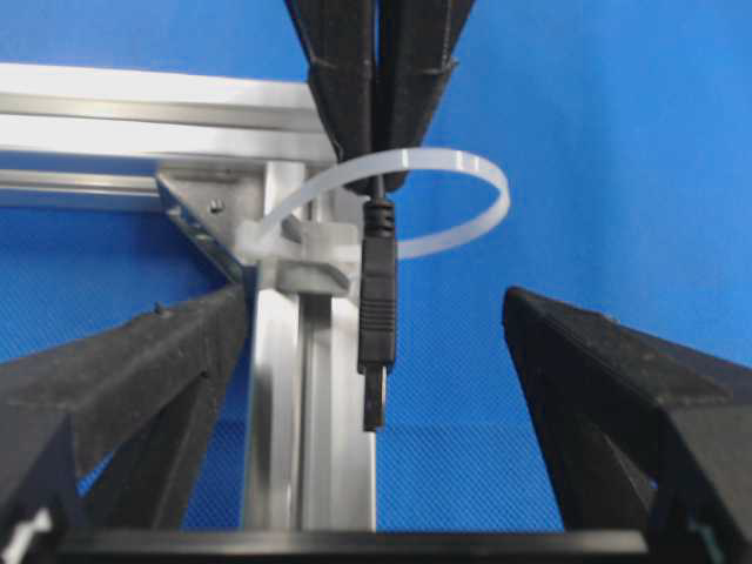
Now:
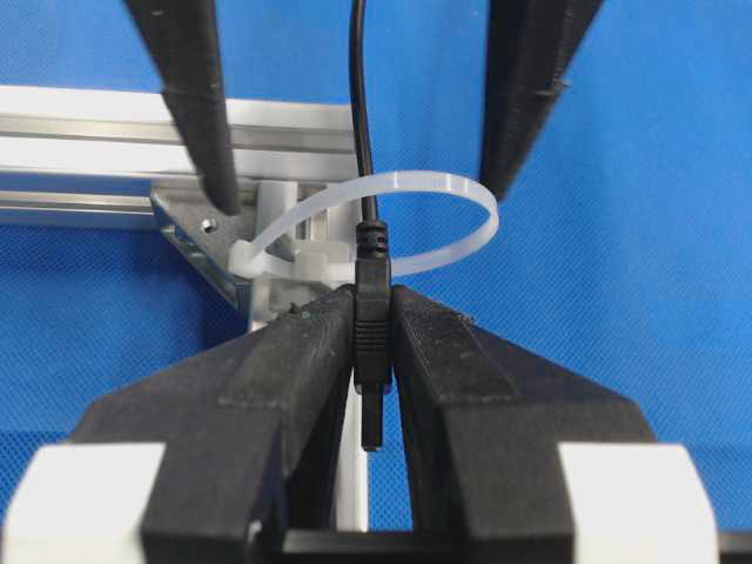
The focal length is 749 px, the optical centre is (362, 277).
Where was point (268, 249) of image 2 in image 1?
[276, 230]
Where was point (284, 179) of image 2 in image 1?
[291, 159]
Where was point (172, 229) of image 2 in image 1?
[177, 211]
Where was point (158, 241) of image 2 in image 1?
[162, 223]
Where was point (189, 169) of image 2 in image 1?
[195, 150]
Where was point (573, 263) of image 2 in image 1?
[582, 248]
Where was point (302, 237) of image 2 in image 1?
[309, 218]
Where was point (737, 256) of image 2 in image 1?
[746, 241]
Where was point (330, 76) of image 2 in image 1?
hidden
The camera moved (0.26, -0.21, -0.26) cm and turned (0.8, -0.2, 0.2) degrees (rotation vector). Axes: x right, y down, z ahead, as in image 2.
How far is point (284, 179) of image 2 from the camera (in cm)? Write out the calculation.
In image 1: (291, 159)
Lens distortion: small
Without the rotation = (291, 159) rotated by (-0.8, 0.2, -0.2) degrees = (293, 170)
Disparity in x = 293 − 284 = 9 px, too small to triangulate
Estimated depth ≈ 20.9 cm
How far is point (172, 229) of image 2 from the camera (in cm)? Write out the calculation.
In image 1: (177, 211)
Lens distortion: small
Without the rotation = (177, 211) rotated by (-0.8, 0.2, -0.2) degrees = (180, 222)
Disparity in x = 180 − 172 = 8 px, too small to triangulate
Estimated depth ≈ 21.6 cm
